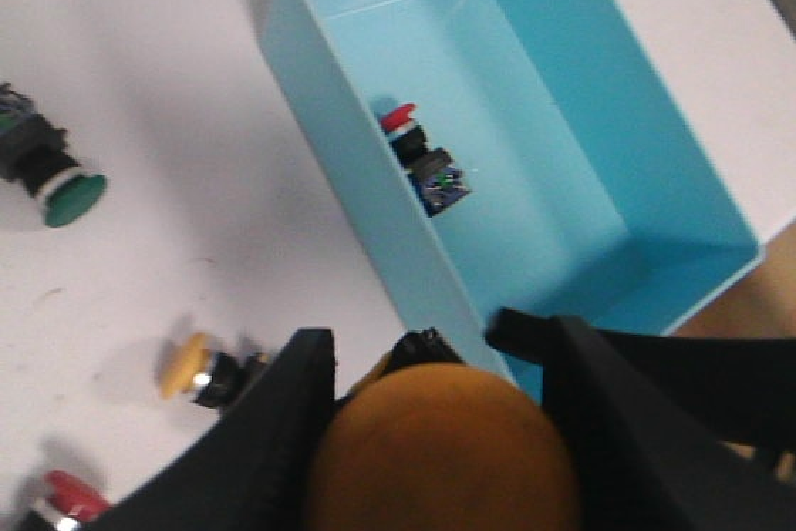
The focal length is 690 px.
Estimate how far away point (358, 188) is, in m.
0.449
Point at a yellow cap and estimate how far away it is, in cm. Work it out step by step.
Pixel: (439, 457)
Endpoints: (316, 452), (569, 452)
Span in pixels = 569 - 316 = 253 px
True span: about 3.3 cm
Depth = focal length * true span / span in pixels = 690 * 3.3 / 253 = 9.0 cm
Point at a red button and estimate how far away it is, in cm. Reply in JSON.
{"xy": [418, 154], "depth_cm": 50.4}
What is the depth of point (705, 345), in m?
0.161
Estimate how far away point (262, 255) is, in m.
0.448
